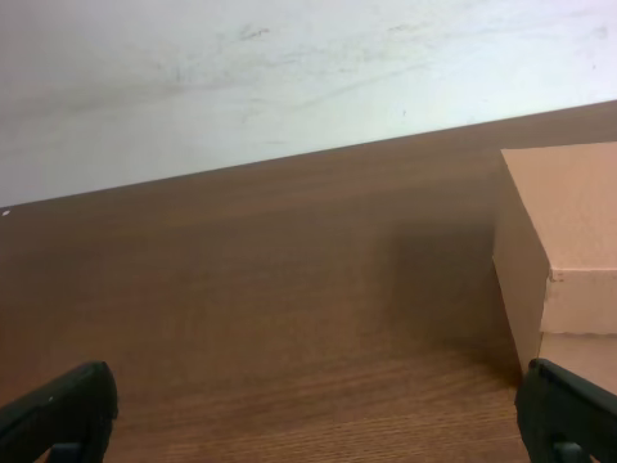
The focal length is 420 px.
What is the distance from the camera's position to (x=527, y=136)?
1.729 feet

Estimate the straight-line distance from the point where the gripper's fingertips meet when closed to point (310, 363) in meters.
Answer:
0.210

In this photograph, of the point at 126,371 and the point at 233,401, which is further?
the point at 126,371

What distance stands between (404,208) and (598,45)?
0.376 metres

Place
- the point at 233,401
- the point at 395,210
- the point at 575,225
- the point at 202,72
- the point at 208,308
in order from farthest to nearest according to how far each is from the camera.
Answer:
the point at 202,72
the point at 395,210
the point at 208,308
the point at 233,401
the point at 575,225

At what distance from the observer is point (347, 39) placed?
533mm

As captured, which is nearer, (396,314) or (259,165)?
(396,314)

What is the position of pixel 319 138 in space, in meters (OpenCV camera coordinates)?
(0.016, -0.135, 0.605)

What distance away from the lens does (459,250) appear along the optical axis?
368mm

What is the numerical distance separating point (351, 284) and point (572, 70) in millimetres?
463

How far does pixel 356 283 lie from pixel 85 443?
0.284 meters

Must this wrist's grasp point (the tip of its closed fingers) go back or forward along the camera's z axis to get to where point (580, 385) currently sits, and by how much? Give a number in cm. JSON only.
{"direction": "back", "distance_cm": 2.0}

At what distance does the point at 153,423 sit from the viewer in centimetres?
27.9

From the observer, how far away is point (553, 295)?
197mm

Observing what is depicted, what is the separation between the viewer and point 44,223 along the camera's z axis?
578 millimetres

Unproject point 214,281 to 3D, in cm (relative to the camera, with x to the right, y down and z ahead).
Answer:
(-8.9, 4.7, 39.7)

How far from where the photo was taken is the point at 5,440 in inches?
2.56

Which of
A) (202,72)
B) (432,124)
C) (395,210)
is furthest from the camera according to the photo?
(432,124)

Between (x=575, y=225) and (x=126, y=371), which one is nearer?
(x=575, y=225)

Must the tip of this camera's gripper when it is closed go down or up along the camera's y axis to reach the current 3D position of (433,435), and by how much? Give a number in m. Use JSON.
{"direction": "down", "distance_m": 0.083}

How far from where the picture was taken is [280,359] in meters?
0.303

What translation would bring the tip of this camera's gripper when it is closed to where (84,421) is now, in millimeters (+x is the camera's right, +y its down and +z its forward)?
(-48, 4, -10)

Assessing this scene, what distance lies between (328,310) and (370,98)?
0.350 metres

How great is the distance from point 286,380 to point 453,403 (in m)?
0.110

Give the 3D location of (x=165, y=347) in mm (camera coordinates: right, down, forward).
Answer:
(-114, 93, 336)

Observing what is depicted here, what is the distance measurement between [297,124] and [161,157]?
0.206 meters

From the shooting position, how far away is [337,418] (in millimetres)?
256
